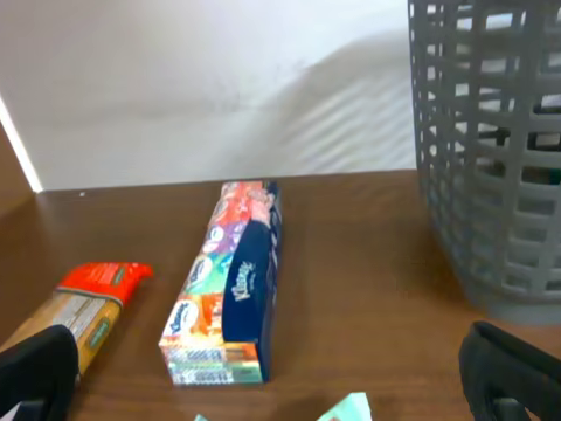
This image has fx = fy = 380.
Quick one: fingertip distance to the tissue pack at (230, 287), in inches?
8.5 in away.
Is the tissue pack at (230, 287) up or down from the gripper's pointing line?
For pointing at the tissue pack at (230, 287), the required vertical shift in gripper coordinates is down.
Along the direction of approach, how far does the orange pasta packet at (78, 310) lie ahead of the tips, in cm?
I'd say 19.6 cm.
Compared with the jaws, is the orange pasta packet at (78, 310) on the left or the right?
Hmm, left.
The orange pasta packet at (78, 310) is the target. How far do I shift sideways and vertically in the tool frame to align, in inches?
Shift 7.1 in to the left and 6.2 in down.
